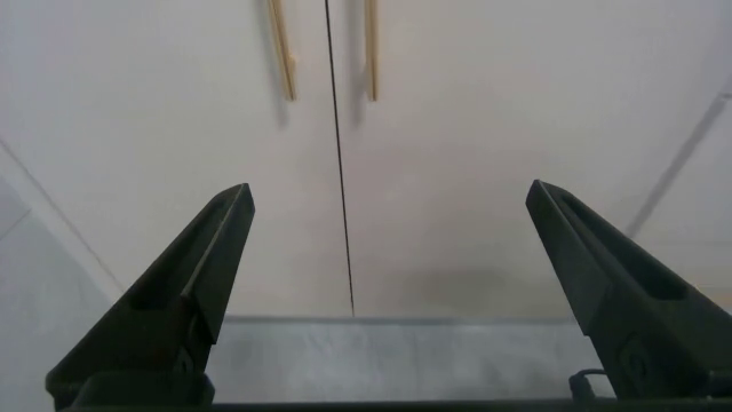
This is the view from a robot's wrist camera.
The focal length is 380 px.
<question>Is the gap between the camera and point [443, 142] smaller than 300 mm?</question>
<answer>no</answer>
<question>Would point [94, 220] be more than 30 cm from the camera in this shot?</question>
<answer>yes</answer>
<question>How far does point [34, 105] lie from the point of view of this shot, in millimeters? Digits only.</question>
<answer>343</answer>
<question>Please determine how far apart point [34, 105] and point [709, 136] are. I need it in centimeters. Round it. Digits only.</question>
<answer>66</answer>
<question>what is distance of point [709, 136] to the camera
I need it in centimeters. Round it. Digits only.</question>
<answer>37</answer>
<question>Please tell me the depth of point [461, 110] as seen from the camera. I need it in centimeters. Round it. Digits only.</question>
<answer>35</answer>
